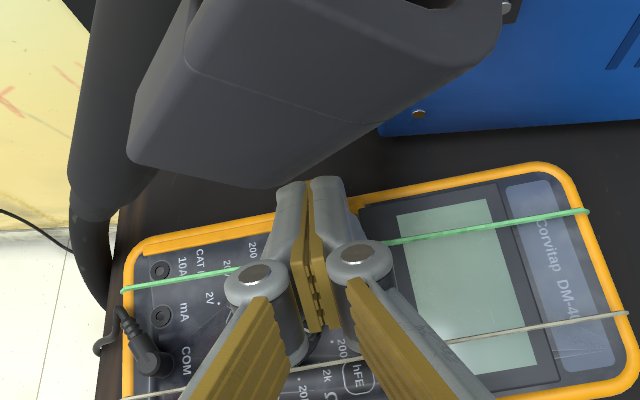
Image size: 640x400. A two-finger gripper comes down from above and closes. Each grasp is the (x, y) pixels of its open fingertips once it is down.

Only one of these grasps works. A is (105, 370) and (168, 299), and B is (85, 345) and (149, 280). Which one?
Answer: A

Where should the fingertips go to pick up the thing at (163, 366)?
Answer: [[111, 373], [174, 310]]

